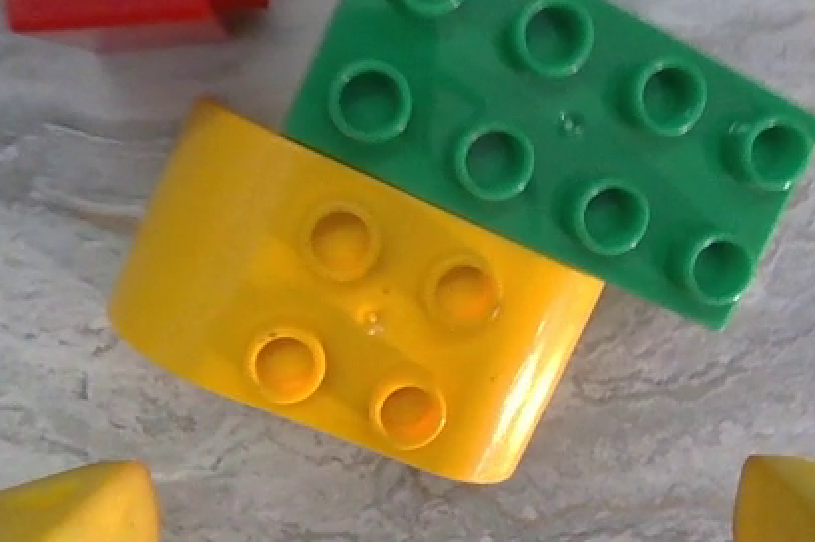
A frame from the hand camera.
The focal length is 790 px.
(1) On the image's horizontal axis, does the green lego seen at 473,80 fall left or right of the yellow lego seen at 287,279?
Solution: right
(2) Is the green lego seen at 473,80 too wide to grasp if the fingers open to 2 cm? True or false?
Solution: true
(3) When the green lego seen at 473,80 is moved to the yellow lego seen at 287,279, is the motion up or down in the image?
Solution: down
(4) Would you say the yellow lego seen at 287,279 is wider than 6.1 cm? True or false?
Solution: false
